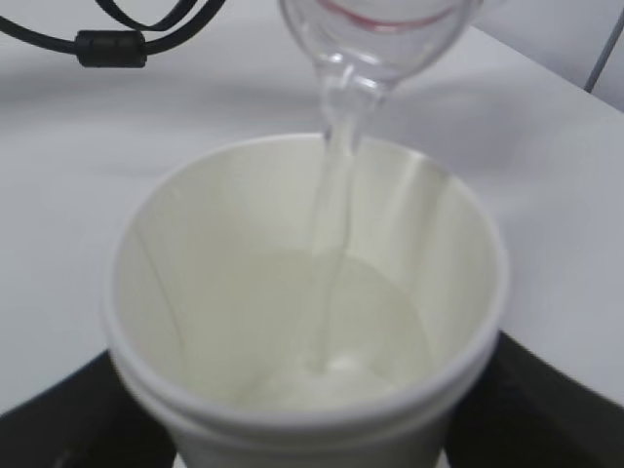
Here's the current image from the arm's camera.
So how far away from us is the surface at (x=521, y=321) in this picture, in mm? 204 mm
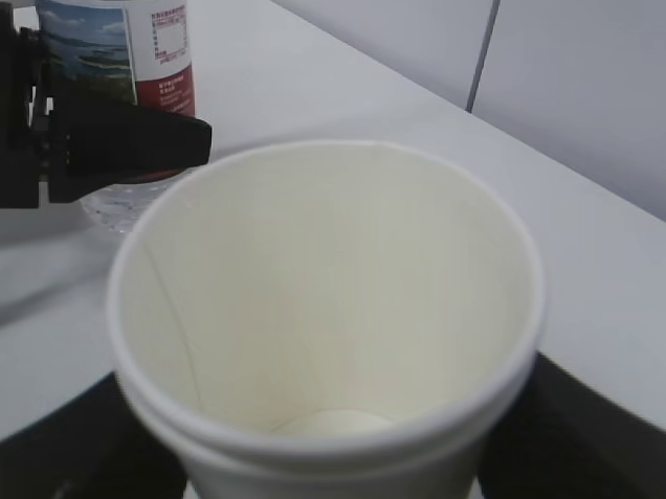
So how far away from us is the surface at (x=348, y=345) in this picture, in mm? 140 mm
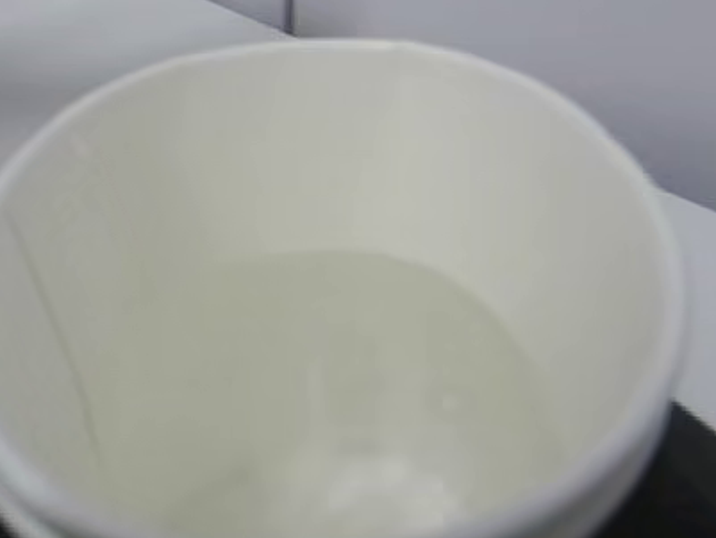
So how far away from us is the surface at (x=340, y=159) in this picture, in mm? 121 mm
